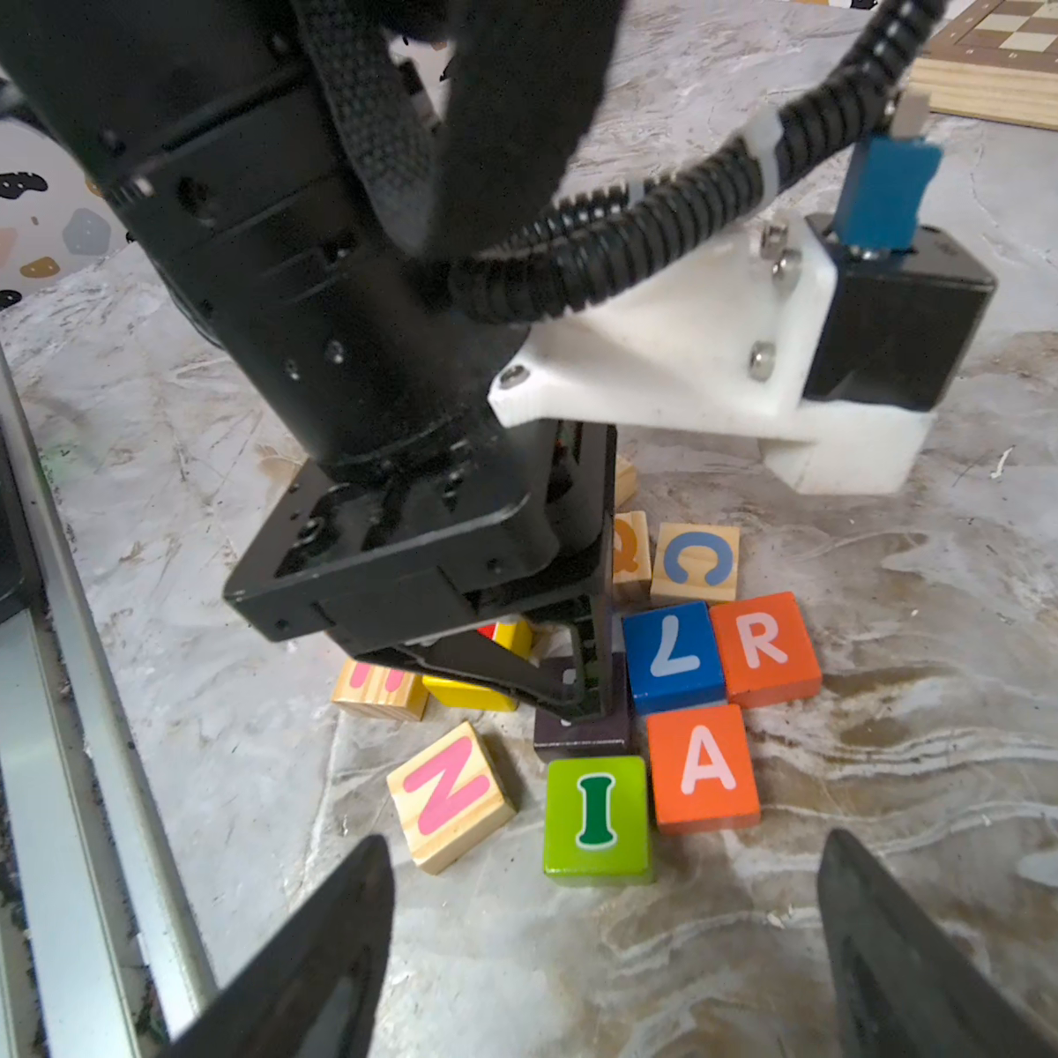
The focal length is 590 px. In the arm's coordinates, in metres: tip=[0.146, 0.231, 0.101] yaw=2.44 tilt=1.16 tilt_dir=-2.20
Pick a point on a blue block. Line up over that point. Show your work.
Blue block: pixel (675, 670)
Going straight down, the gripper lands at: (663, 941)
Error right in the image ≈ 0.008 m
Error up in the image ≈ 0.066 m
Image right, in the arm's axes = (cos(yaw), sin(yaw)) = (cos(2.44), sin(2.44)) = (-0.764, 0.645)
Image up, in the arm's axes = (-sin(yaw), cos(yaw)) = (-0.645, -0.764)
Move = error right · image right + error up · image up = 0.008 · (-0.764, 0.645) + 0.066 · (-0.645, -0.764) = (-0.049, -0.045) m
Goal = tip + move = (0.146, 0.231) + (-0.049, -0.045) = (0.097, 0.186) m
Length of the move = √((-0.049)² + (-0.045)²) = 0.067 m
Already lined up (within 0.02 m)? 0.067 ≥ 0.02, so no
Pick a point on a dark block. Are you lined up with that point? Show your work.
Dark block: pixel (563, 740)
Going straight down, the gripper lands at: (663, 941)
Error right in the image ≈ -0.027 m
Error up in the image ≈ 0.048 m
Image right, in the arm's axes = (cos(yaw), sin(yaw)) = (cos(2.44), sin(2.44)) = (-0.764, 0.645)
Image up, in the arm's axes = (-sin(yaw), cos(yaw)) = (-0.645, -0.764)
Move = error right · image right + error up · image up = -0.027 · (-0.764, 0.645) + 0.048 · (-0.645, -0.764) = (-0.010, -0.054) m
Goal = tip + move = (0.146, 0.231) + (-0.010, -0.054) = (0.136, 0.177) m
Length of the move = √((-0.010)² + (-0.054)²) = 0.055 m
Lined up (within 0.02 m)? 0.055 ≥ 0.02, so no
